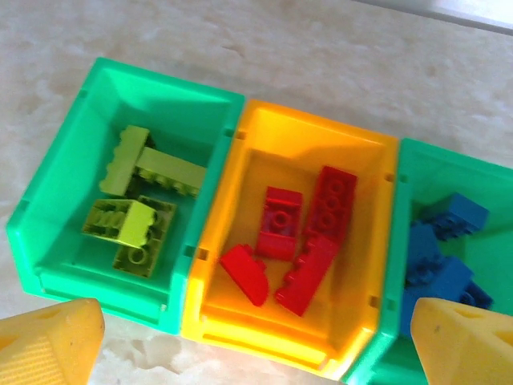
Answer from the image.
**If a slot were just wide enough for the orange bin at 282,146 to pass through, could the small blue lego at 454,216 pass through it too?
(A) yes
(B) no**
A

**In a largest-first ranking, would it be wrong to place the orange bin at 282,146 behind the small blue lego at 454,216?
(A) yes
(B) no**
A

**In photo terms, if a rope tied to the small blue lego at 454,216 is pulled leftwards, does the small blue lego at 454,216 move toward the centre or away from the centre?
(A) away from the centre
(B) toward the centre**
B

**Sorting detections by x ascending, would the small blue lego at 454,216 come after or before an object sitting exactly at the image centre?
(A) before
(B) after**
B

